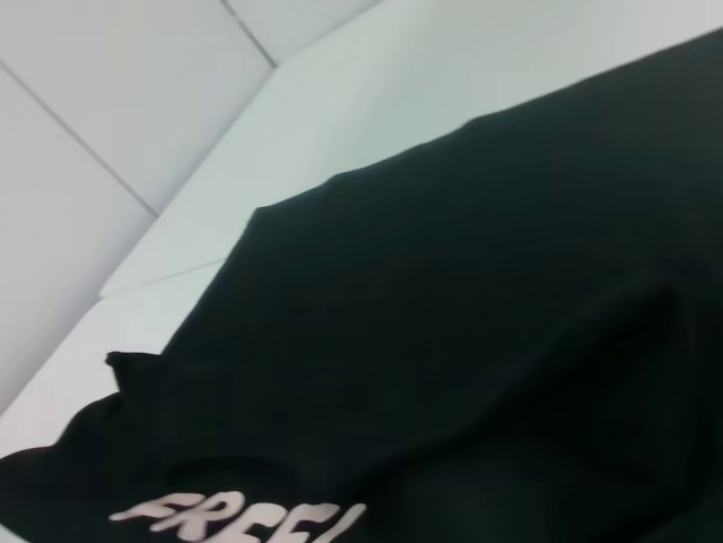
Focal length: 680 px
farther object (the point at (63, 118) | the point at (44, 378)) - the point at (63, 118)
range to the point at (528, 36) - 25 in
closest between the point at (138, 214) and the point at (61, 377) - the point at (61, 377)
camera range to the point at (197, 53) - 45 in
the point at (116, 115) depth - 41 in
